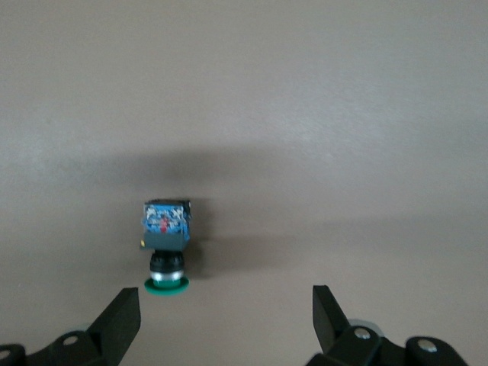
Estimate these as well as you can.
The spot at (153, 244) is 3 centimetres above the table.
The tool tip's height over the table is 11 centimetres.
